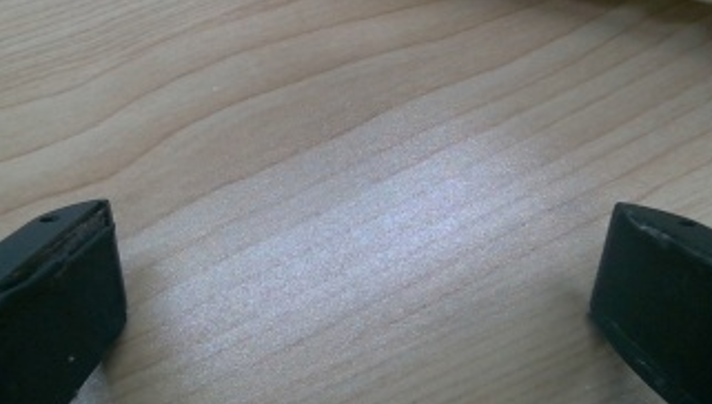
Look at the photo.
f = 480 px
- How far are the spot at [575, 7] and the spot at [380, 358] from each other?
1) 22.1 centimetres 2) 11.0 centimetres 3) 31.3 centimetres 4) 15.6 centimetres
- 2)
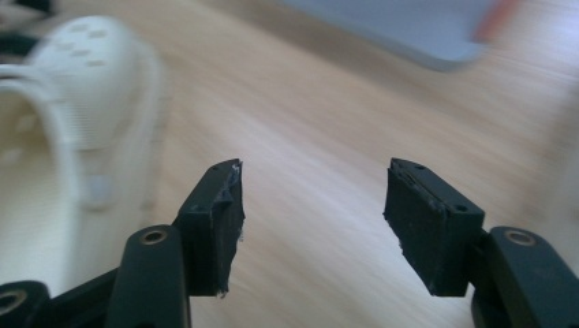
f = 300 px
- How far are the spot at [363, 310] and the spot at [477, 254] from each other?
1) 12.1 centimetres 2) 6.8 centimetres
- 1)
